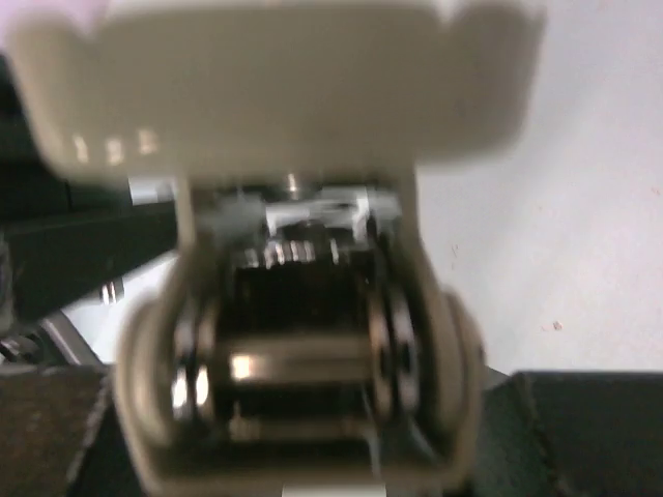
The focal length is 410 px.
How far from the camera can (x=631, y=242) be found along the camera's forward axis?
0.684ft

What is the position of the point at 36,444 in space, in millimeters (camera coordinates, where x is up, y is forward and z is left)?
(-16, 30, 22)

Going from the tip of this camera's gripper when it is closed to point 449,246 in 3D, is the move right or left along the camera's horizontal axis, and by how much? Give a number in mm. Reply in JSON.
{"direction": "right", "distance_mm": 75}

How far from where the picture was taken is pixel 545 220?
0.230 m

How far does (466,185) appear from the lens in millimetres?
255

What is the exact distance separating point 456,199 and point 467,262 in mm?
41

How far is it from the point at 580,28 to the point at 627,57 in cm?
3.3

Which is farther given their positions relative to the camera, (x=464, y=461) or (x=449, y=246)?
(x=449, y=246)

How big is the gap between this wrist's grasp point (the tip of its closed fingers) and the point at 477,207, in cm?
14.0

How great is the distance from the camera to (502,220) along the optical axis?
9.50 inches

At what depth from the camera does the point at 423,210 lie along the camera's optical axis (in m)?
0.266

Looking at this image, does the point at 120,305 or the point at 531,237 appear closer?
the point at 531,237

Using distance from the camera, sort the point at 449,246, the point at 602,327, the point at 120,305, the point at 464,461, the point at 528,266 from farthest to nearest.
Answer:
the point at 120,305 > the point at 449,246 > the point at 528,266 > the point at 602,327 > the point at 464,461

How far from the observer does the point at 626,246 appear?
0.209 meters

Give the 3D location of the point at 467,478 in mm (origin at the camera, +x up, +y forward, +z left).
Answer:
(-26, 43, -15)

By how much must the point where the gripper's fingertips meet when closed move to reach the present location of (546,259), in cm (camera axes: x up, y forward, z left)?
(0.5, 7.7, -12.3)

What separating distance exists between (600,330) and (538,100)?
0.138 m

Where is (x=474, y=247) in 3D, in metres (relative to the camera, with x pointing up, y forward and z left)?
(-0.005, 0.246, -0.087)

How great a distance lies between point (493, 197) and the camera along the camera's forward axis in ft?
0.808

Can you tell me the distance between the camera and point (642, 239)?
0.677ft

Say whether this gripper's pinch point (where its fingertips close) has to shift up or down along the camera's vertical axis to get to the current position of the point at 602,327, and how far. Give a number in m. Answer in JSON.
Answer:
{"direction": "down", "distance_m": 0.030}

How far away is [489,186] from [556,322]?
88 millimetres

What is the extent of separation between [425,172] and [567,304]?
4.62 inches

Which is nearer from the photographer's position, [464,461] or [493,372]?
[464,461]

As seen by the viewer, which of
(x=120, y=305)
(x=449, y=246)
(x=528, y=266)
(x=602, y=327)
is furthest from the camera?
(x=120, y=305)

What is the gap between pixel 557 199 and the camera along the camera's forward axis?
0.229 m
